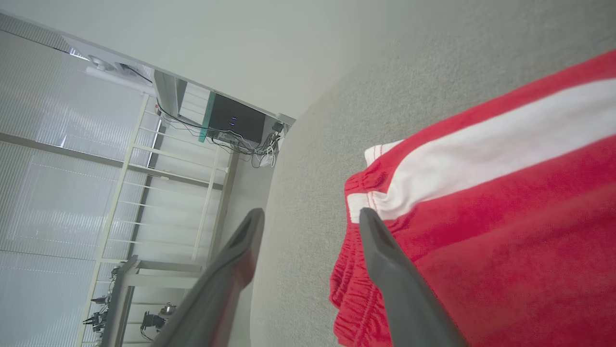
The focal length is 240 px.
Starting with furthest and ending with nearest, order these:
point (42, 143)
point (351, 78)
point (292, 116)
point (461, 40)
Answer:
point (42, 143) → point (292, 116) → point (351, 78) → point (461, 40)

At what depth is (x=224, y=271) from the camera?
0.224ft

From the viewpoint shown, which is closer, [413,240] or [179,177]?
[413,240]

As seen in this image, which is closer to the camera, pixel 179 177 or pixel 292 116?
pixel 292 116

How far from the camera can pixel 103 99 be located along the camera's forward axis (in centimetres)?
212.8

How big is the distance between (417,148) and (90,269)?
9.540 ft

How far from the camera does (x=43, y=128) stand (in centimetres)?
191.6

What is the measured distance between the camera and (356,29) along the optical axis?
0.601m

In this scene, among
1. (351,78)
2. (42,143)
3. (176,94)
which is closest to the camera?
(351,78)

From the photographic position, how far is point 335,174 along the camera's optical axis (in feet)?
0.922

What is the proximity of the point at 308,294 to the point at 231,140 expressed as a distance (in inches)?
72.26

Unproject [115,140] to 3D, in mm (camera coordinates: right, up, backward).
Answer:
(-1800, 476, -2172)

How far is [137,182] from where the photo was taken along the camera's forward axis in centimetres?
227.0

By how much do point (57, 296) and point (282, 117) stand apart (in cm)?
257.3

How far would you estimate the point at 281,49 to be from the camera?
70.7cm

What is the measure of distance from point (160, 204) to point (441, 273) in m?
2.739

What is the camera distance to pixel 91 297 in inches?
81.25

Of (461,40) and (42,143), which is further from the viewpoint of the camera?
(42,143)

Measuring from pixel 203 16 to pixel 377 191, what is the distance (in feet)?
2.460

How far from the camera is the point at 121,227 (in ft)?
7.238

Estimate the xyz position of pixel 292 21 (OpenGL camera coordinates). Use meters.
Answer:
(-0.041, 0.441, -0.609)

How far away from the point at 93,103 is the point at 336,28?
2539 millimetres

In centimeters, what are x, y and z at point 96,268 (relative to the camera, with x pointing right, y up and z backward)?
(-193.4, -69.9, -209.8)
